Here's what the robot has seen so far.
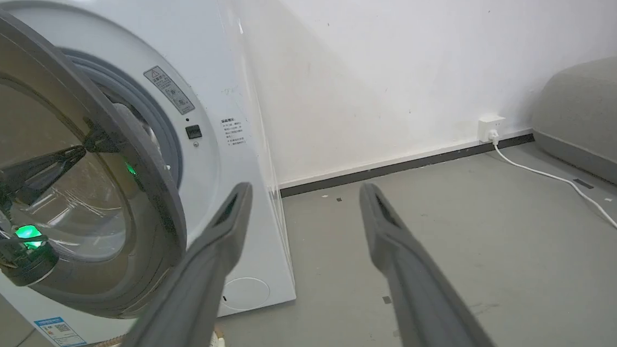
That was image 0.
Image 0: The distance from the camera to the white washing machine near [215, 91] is 41.6 cm.
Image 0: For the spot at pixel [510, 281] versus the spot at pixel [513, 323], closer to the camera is the spot at pixel [513, 323].
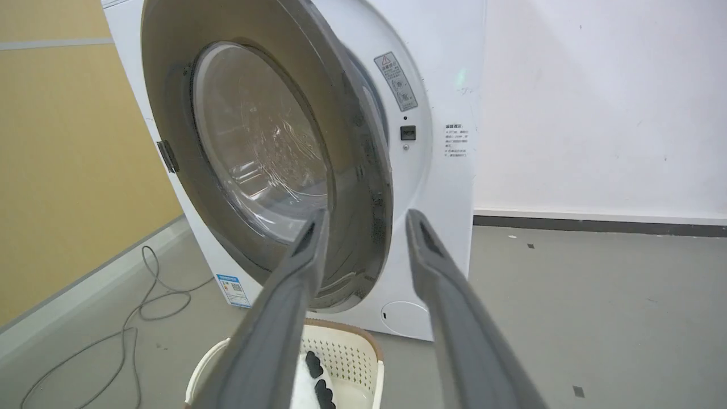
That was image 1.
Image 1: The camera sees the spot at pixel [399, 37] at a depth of 35.1 cm.
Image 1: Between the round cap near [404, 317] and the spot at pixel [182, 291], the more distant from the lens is the spot at pixel [182, 291].
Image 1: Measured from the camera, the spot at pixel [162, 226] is 114.1 cm away.
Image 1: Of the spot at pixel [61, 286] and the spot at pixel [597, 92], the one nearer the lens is the spot at pixel [597, 92].
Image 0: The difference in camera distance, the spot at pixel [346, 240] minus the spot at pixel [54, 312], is 29.2 cm.
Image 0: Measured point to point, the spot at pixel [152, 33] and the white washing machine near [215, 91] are 11.3 cm apart.
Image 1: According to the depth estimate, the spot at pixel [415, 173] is 44.8 cm from the camera.
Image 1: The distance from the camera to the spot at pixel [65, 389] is 62.7 cm.
